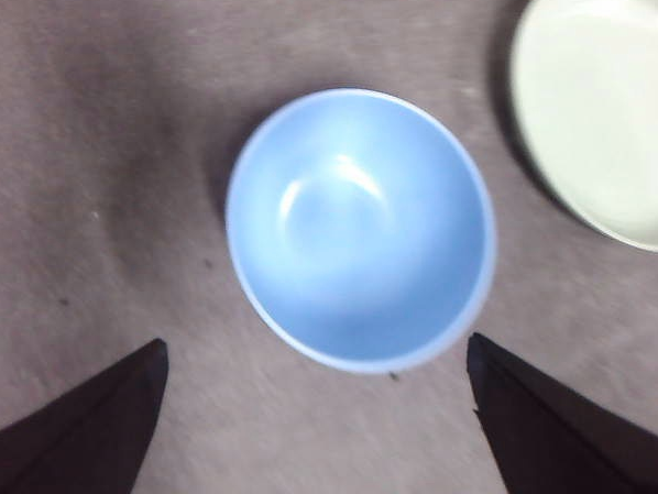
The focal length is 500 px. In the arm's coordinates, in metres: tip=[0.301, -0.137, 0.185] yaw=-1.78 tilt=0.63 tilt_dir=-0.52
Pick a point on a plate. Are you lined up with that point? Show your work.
Plate: at (598, 98)
Spot straight below the gripper: (258, 350)
Offset right in the image: about 0.233 m
Offset up in the image: about 0.172 m
Image right, in the arm's axes = (cos(yaw), sin(yaw)) = (cos(-1.78), sin(-1.78)) = (-0.208, -0.978)
Image up, in the arm's axes = (-sin(yaw), cos(yaw)) = (0.978, -0.208)
Move = offset right * image right + offset up * image up = 0.233 * (-0.208, -0.978) + 0.172 * (0.978, -0.208) = (0.120, -0.264) m
Target = tip + move = (0.301, -0.137) + (0.120, -0.264) = (0.421, -0.401) m
Length of the move = sqrt(0.120^2 + (-0.264)^2) = 0.290 m
Lined up (within 0.02 m)? 0.290 >= 0.02, so no
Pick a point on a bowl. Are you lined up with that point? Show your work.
Bowl: at (361, 231)
Spot straight below the gripper: (258, 350)
Offset right in the image: about 0.058 m
Offset up in the image: about 0.069 m
Image right, in the arm's axes = (cos(yaw), sin(yaw)) = (cos(-1.78), sin(-1.78)) = (-0.208, -0.978)
Image up, in the arm's axes = (-sin(yaw), cos(yaw)) = (0.978, -0.208)
Move = offset right * image right + offset up * image up = 0.058 * (-0.208, -0.978) + 0.069 * (0.978, -0.208) = (0.055, -0.071) m
Target = tip + move = (0.301, -0.137) + (0.055, -0.071) = (0.356, -0.208) m
Length of the move = sqrt(0.055^2 + (-0.071)^2) = 0.090 m
Lined up (within 0.02 m)? 0.090 >= 0.02, so no
